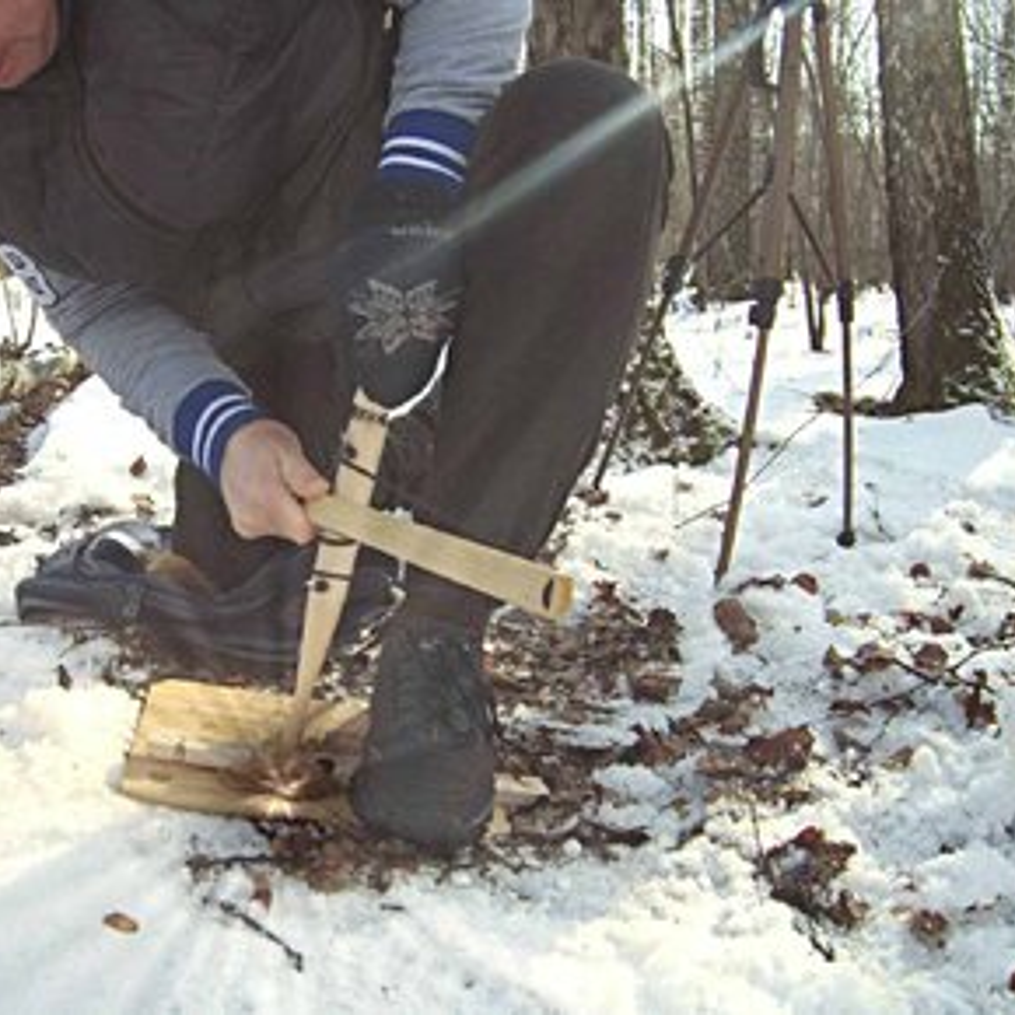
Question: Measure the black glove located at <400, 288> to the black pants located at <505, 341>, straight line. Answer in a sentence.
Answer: It comes to 0.11 metres.

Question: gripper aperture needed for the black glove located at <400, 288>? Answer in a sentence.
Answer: I'd estimate 0.10 metres.

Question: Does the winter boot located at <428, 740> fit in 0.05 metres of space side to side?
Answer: No.

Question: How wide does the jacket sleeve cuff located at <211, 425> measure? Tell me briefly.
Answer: Best guess: 0.08 metres.

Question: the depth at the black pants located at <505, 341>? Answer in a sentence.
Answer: The depth is 1.37 metres.

